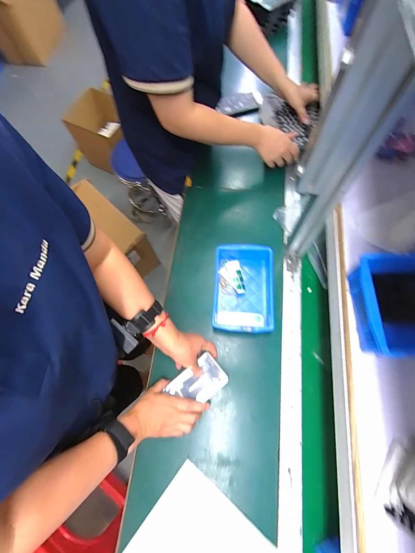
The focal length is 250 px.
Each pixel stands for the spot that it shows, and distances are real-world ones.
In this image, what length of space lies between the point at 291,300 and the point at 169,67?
21.09 inches

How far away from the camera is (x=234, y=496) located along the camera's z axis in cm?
48.0

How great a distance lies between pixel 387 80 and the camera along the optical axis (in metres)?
0.27

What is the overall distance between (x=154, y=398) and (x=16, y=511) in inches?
9.29

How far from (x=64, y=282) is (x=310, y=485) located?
65.6 cm

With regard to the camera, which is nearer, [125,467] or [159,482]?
[159,482]

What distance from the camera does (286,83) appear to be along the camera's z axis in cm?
65.9

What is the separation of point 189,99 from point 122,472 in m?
1.35

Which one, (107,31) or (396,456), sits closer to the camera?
(396,456)

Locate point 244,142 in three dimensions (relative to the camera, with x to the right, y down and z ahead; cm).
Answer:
(9.7, -34.9, 64.1)

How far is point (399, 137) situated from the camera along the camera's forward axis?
0.44m

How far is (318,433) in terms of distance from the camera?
56.9 cm

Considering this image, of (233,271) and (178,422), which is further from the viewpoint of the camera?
(233,271)

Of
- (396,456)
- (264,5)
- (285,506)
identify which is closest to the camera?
(396,456)

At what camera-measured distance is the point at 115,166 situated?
1178 mm

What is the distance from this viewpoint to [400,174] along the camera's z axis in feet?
1.46

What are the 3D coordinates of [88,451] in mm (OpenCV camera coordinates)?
(-186, 274, 384)

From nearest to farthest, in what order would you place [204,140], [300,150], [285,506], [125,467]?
[285,506] < [204,140] < [300,150] < [125,467]

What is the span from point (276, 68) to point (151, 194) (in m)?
1.03

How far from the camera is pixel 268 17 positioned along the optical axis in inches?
35.36

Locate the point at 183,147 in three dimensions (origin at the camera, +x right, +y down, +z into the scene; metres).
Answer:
(-0.066, -0.352, 0.671)

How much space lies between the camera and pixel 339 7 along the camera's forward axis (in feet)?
1.98

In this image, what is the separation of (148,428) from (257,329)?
0.28m
